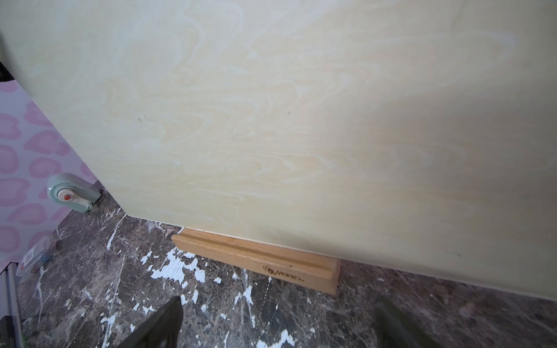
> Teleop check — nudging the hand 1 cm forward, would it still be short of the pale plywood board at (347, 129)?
yes
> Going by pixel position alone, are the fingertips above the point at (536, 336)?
yes
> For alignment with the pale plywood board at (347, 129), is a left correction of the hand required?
no
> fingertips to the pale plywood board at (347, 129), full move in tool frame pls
right by 3.4 cm, then up by 6.3 cm, then forward by 3.4 cm
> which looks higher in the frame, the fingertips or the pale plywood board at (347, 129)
the pale plywood board at (347, 129)
